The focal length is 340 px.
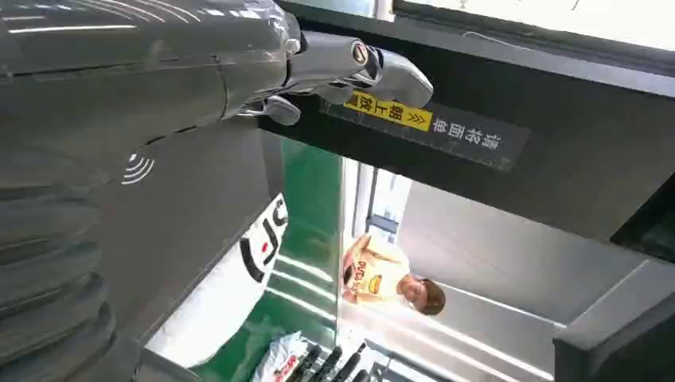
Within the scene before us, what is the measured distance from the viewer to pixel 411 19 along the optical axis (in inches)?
114.88

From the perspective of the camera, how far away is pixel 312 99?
37.5 centimetres

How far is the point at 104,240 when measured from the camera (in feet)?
0.951

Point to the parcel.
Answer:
(232, 295)
